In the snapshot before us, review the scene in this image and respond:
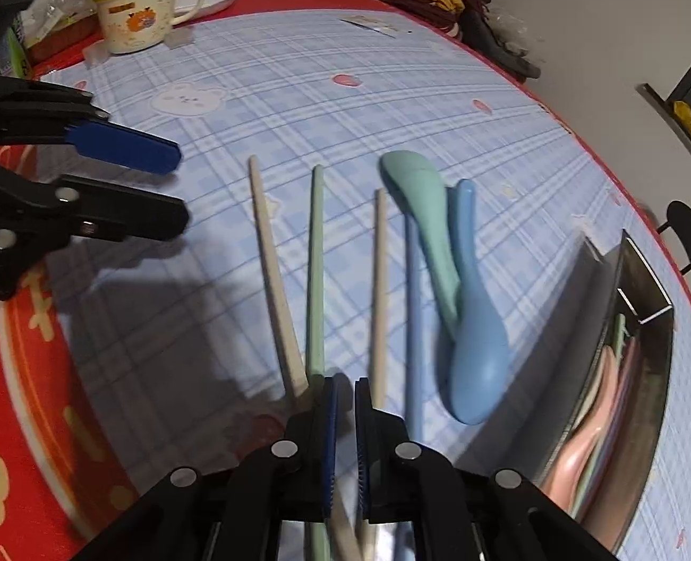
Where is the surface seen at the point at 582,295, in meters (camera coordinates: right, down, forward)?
(0.184, 0.008, 0.205)

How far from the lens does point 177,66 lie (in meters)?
0.23

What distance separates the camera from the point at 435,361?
0.15 m

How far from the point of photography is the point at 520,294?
18.6cm

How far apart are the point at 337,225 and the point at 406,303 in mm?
56

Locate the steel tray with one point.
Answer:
[659,353]

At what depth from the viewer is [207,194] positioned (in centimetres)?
16.7

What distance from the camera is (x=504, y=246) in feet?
0.67

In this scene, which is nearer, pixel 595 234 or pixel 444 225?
pixel 444 225

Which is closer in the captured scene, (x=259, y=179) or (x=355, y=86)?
(x=259, y=179)

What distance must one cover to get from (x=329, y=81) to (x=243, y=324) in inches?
9.12

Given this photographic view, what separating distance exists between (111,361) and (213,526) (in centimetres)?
9.6

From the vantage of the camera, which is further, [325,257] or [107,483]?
[325,257]

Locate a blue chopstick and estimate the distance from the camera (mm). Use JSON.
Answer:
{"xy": [414, 321], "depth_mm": 156}

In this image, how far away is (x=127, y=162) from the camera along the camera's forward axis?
0.405 feet

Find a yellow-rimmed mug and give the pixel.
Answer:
(137, 16)

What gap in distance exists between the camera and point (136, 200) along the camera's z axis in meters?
0.09

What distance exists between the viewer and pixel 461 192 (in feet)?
0.64

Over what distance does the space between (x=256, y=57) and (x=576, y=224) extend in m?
0.34

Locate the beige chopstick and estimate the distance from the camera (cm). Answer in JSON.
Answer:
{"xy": [274, 278], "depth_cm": 15.2}

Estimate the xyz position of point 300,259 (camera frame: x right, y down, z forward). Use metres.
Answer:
(-0.022, -0.010, 0.160)
